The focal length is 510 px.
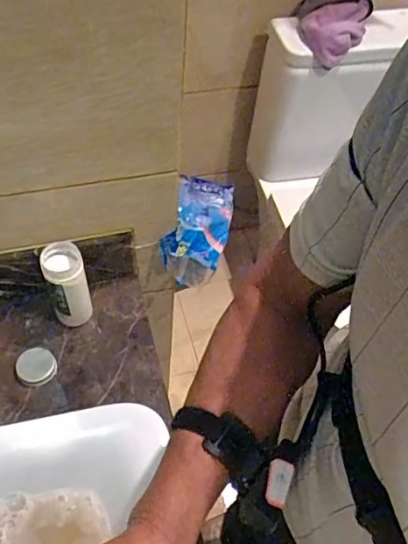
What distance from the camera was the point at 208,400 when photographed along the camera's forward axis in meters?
0.417

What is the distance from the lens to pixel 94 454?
1.999 ft

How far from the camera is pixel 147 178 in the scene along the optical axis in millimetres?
742

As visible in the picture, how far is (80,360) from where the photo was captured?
0.779m

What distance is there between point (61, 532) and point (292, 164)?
1.143m

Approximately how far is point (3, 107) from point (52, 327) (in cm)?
35.8

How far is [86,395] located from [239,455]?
1.300 ft

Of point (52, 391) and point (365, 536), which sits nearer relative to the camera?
point (365, 536)

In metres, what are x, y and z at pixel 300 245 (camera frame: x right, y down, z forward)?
(0.075, -0.020, 0.402)

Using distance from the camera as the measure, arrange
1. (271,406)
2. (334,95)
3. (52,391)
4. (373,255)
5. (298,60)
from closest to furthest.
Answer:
(373,255) → (271,406) → (52,391) → (298,60) → (334,95)

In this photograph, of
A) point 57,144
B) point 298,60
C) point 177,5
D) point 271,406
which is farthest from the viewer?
point 298,60

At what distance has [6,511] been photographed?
59.9cm

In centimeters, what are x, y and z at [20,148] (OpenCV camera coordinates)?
(-23.1, -15.6, 64.2)

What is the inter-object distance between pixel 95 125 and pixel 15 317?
1.159 ft

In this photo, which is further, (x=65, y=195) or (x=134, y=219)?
(x=134, y=219)

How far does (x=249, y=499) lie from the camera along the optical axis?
1.298ft

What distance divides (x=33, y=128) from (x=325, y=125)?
1010mm

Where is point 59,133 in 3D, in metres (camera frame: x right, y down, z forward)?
(-0.181, -0.173, 0.641)

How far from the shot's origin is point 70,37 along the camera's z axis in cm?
54.2

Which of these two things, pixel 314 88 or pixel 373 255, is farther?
pixel 314 88

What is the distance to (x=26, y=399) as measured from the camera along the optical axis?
741mm

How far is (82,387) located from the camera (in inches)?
29.53

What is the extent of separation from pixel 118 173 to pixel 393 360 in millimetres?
506
